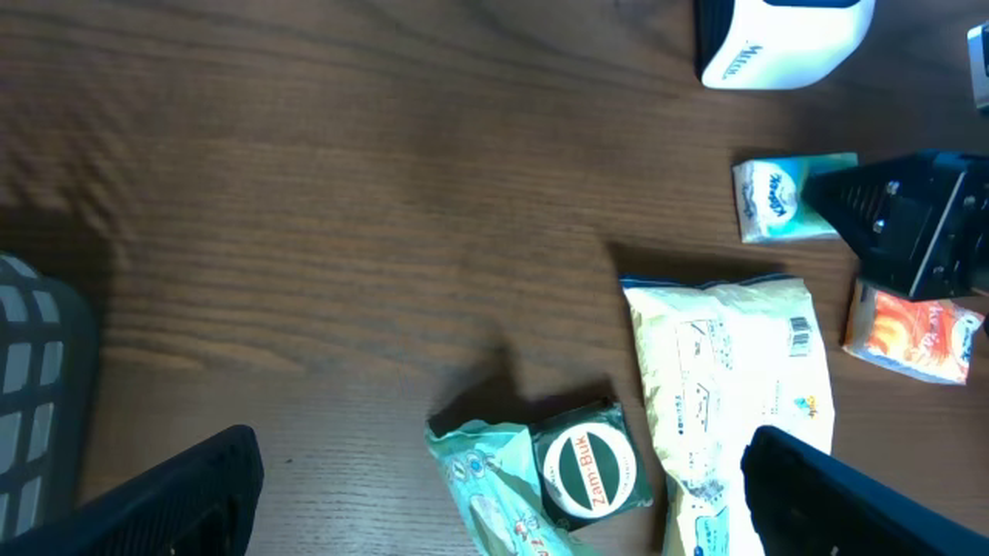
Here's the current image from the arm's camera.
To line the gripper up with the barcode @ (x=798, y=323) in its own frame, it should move 17.7 centimetres to the right and 8.1 centimetres down.
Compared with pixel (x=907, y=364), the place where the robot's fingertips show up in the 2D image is lower.
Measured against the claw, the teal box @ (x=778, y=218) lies right.
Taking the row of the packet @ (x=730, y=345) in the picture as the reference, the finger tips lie below it.
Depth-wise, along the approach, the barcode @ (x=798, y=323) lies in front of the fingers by 18.2 centimetres.
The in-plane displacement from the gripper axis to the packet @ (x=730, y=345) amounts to 12.8 centimetres to the right and 8.2 centimetres down.
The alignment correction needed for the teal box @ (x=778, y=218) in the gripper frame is 17.8 centimetres to the right and 3.3 centimetres down.
